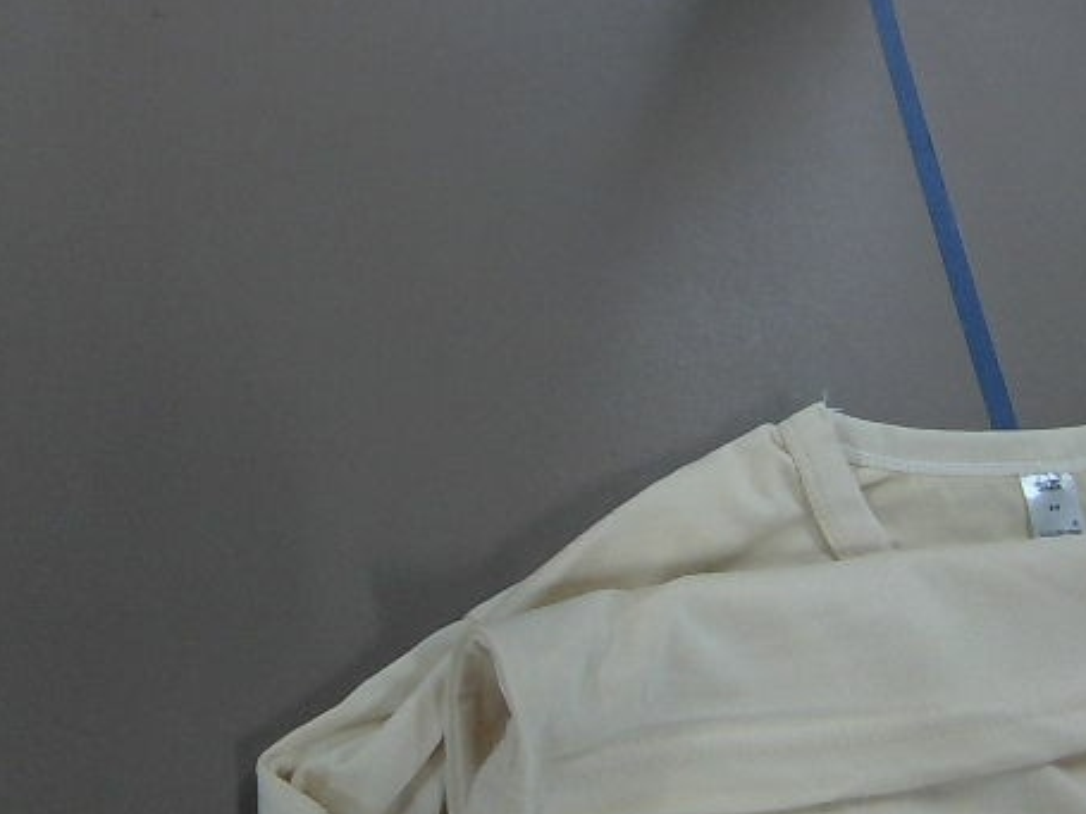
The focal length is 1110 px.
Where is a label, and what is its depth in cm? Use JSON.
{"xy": [1053, 504], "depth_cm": 36.2}
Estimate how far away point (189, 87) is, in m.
0.369
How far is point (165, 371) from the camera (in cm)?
32.5
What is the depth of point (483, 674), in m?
0.303
